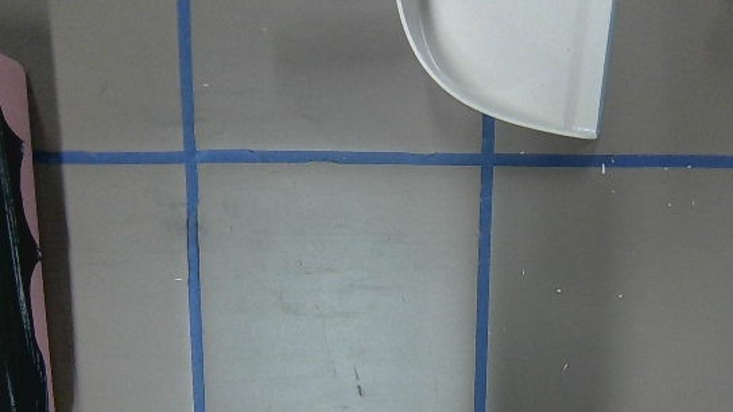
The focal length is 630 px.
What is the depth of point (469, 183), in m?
0.505
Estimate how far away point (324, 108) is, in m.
0.498
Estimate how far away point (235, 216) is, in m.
0.514
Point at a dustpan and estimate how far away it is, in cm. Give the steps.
Location: (516, 49)
Edge pixels: (418, 58), (605, 58)
Size in the image = 605 - 418 = 187 px
Physical size ≈ 14.5 cm
Distance from the camera = focal length * physical size / size in the image = 630 * 14.5 / 187 = 48.9 cm
